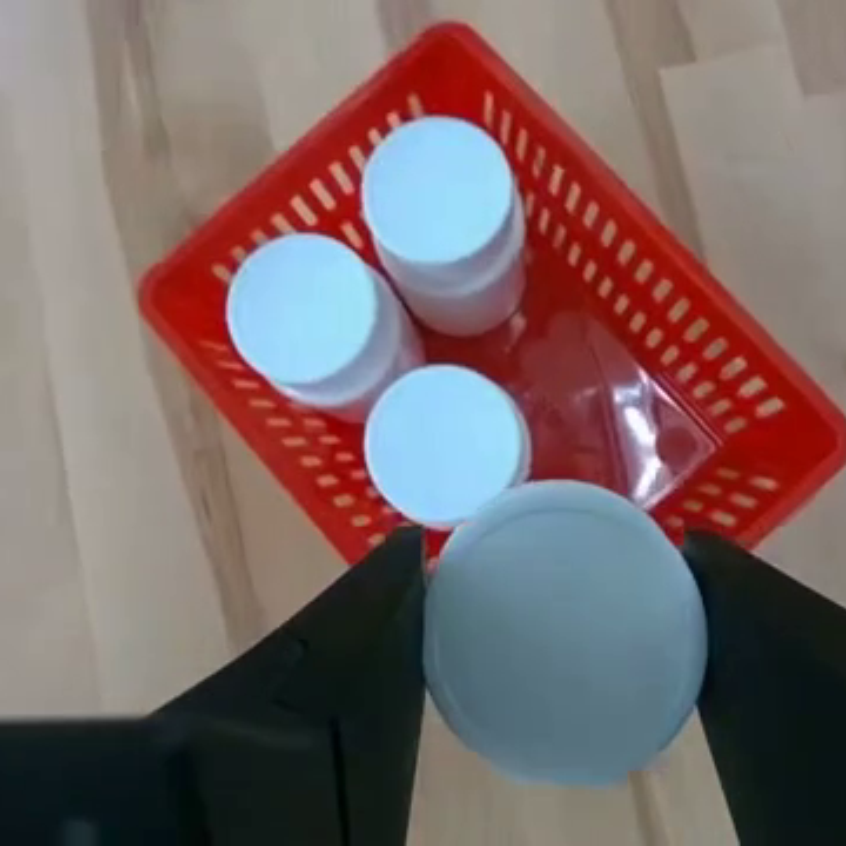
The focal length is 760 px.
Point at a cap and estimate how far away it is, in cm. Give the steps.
Location: (562, 600)
Endpoints: (566, 482), (566, 783)
Size in the image = 783 - 482 = 301 px
True size ≈ 3.5 cm
Depth = focal length * true size / size in the image = 760 * 3.5 / 301 = 8.8 cm
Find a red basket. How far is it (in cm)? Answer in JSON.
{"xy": [614, 269], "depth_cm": 21.5}
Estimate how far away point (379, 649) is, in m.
0.073
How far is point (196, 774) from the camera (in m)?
0.038
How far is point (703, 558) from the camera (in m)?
0.095
